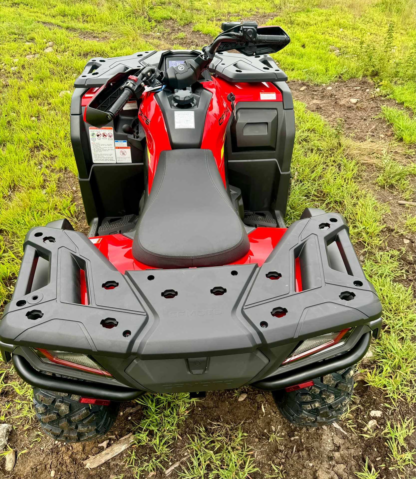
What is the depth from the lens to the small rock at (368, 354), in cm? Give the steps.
Edge pixels: (372, 348), (363, 363)
Real span across the view ~ 10.8 cm
Apparent span = sqrt((372 - 363)**2 + (363 - 348)**2) = 17 px
Focal length ~ 360 px
Distance from the camera = focal length * real span / apparent span = 360 * 10.8 / 17 = 228.7 cm
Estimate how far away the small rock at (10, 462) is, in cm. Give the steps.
Edge pixels: (10, 451), (10, 471)
Real span across the view ~ 9.5 cm
Apparent span = 471 - 451 = 20 px
Distance from the camera = focal length * real span / apparent span = 360 * 9.5 / 20 = 171.0 cm
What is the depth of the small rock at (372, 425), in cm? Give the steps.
Edge pixels: (363, 429), (377, 422)
Real span across the view ~ 8.0 cm
Apparent span = sqrt((377 - 363)**2 + (429 - 422)**2) = 16 px
Distance from the camera = focal length * real span / apparent span = 360 * 8.0 / 16 = 180.0 cm
